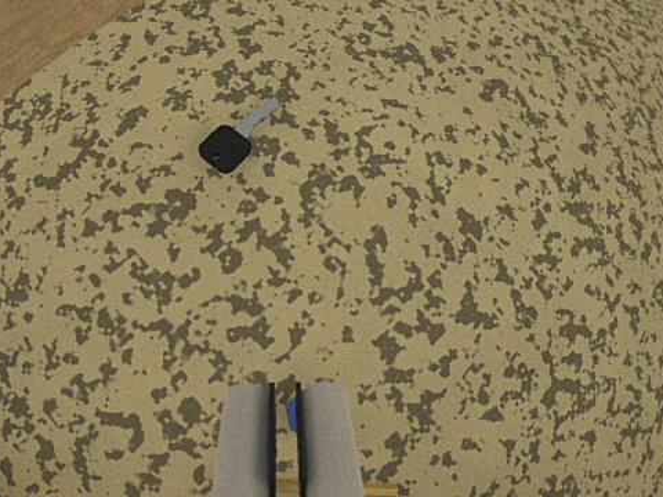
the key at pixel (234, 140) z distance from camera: 0.22 m
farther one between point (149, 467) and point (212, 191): point (212, 191)
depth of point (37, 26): 0.96 m
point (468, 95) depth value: 0.26 m
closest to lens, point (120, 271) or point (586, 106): point (120, 271)
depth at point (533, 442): 0.20 m
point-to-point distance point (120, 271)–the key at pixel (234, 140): 0.09 m
